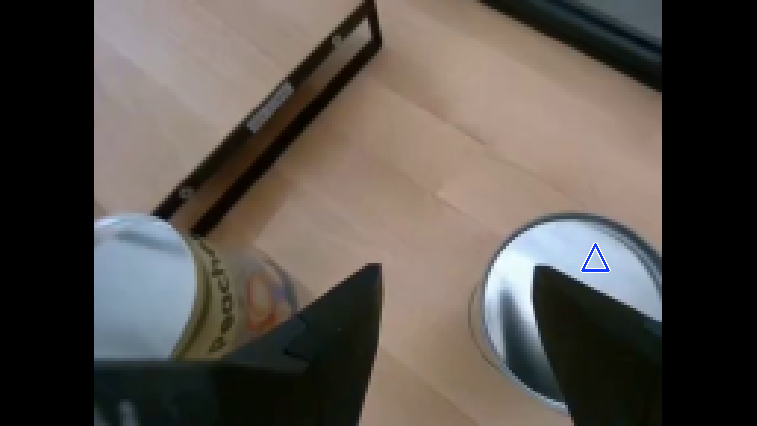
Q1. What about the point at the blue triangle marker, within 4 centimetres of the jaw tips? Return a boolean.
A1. false

